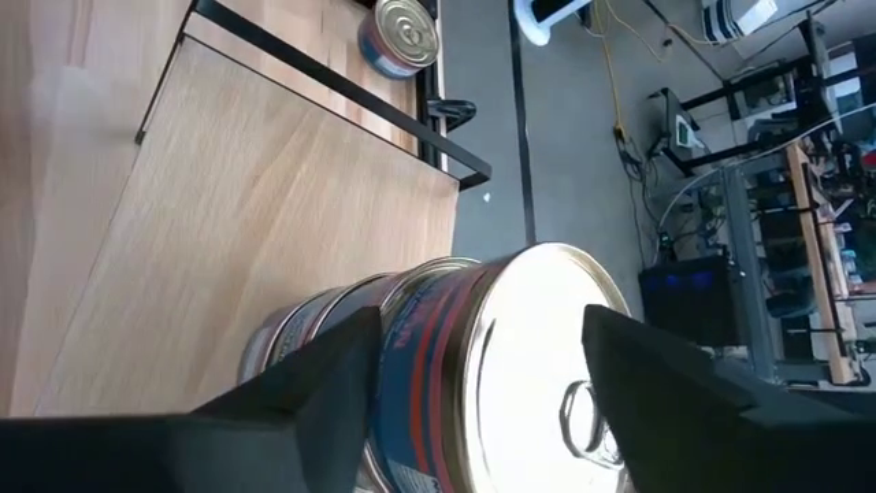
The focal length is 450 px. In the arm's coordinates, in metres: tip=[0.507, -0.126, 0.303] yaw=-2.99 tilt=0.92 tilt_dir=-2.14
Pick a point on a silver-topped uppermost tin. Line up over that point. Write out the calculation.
Silver-topped uppermost tin: pixel (541, 343)
Where the gripper would land: (490, 322)
Offset right in the image ≈ 0.013 m
Offset up in the image ≈ -0.004 m
Image right, in the arm's axes = (cos(yaw), sin(yaw)) = (cos(-2.99), sin(-2.99)) = (-0.989, -0.151)
Image up, in the arm's axes = (-sin(yaw), cos(yaw)) = (0.151, -0.989)
Move = offset right · image right + offset up · image up = 0.013 · (-0.989, -0.151) + (-0.004) · (0.151, -0.989) = (-0.013, 0.002) m
Goal = tip + move = (0.507, -0.126) + (-0.013, 0.002) = (0.494, -0.124) m
Distance to move = √((-0.013)² + 0.002²) = 0.013 m
Lined up before moving (within 0.02 m)? 0.013 < 0.02, so yes
